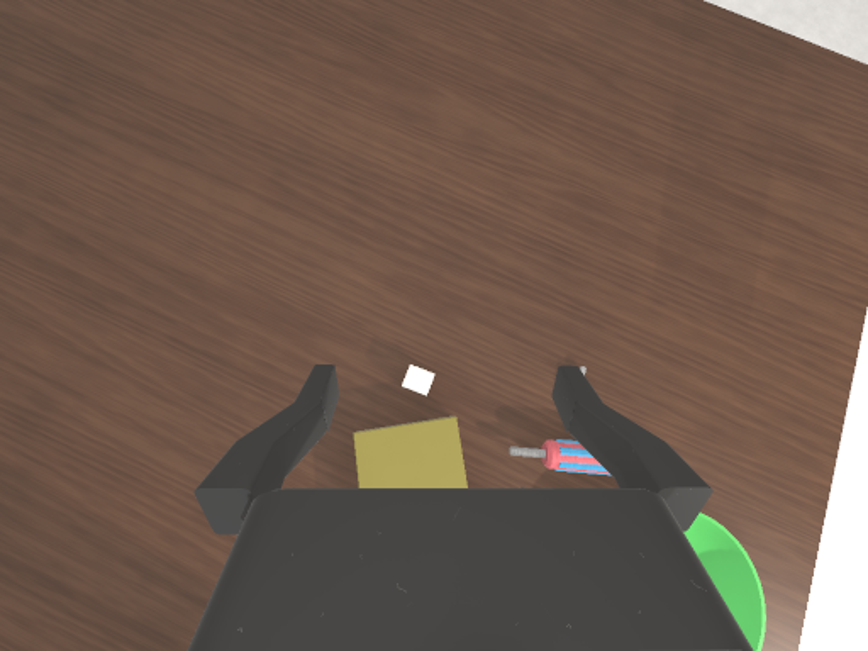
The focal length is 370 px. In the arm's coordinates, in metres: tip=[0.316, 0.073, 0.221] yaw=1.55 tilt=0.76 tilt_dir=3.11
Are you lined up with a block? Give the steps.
Block: pixel (417, 380)
Going straight down, the gripper lands at: (432, 393)
Gap right in the picture ≈ -0.014 m
Gap up in the picture ≈ 0.012 m
Picture right, in the arm's axes = (cos(yaw), sin(yaw)) = (cos(1.55), sin(1.55)) = (0.021, 1.000)
Picture up, in the arm's axes = (-sin(yaw), cos(yaw)) = (-1.000, 0.021)
Move = gap right × picture right + gap up × picture up = -0.014 × (0.021, 1.000) + 0.012 × (-1.000, 0.021) = (-0.012, -0.014) m
New position = tip + move = (0.316, 0.073) + (-0.012, -0.014) = (0.304, 0.059) m
Length of the move = √((-0.012)² + (-0.014)²) = 0.018 m
Lined up (within 0.02 m)? 0.018 < 0.02, so yes
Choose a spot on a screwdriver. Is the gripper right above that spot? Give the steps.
Screwdriver: pixel (563, 456)
Going straight down, the gripper lands at: (432, 393)
Gap right in the picture ≈ 0.114 m
Gap up in the picture ≈ -0.054 m
Picture right, in the arm's axes = (cos(yaw), sin(yaw)) = (cos(1.55), sin(1.55)) = (0.021, 1.000)
Picture up, in the arm's axes = (-sin(yaw), cos(yaw)) = (-1.000, 0.021)
Move = gap right × picture right + gap up × picture up = 0.114 × (0.021, 1.000) + (-0.054) × (-1.000, 0.021) = (0.056, 0.113) m
New position = tip + move = (0.316, 0.073) + (0.056, 0.113) = (0.372, 0.186) m
Length of the move = √(0.056² + 0.113²) = 0.126 m
Lined up (within 0.02 m)? 0.126 ≥ 0.02, so no
